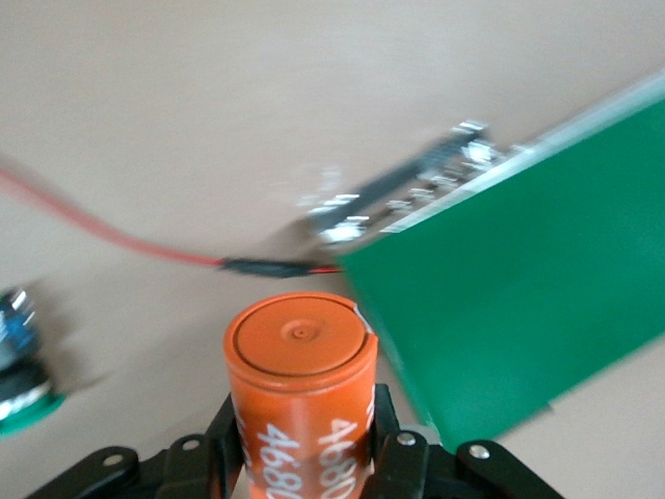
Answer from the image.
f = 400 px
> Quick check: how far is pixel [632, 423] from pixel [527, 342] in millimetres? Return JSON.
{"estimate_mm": 218}
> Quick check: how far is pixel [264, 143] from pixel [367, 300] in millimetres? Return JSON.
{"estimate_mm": 122}
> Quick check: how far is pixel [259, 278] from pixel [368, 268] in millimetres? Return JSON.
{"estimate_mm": 91}
